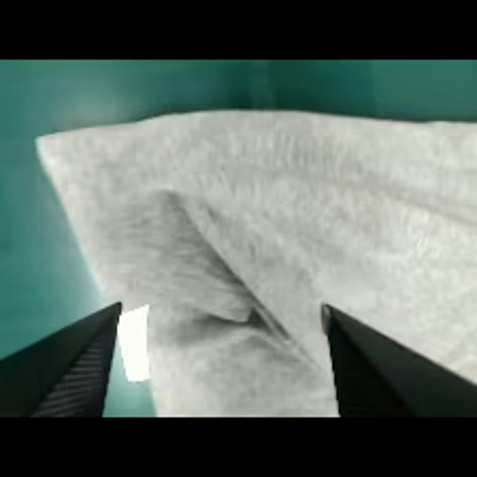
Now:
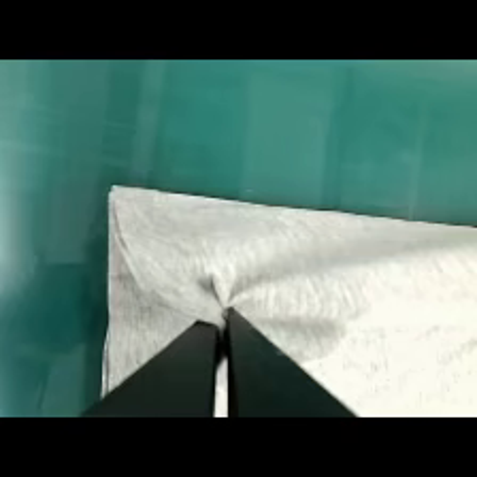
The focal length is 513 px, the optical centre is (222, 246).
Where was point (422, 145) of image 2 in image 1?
out of view
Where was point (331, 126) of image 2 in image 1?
out of view
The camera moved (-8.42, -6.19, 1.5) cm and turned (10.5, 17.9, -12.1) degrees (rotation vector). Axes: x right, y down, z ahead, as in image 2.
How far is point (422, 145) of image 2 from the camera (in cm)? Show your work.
In image 1: out of view, so can't triangulate
Depth by eye ≈ 18.1 cm
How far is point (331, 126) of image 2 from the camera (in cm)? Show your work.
In image 1: out of view, so can't triangulate
Depth by eye ≈ 16.9 cm
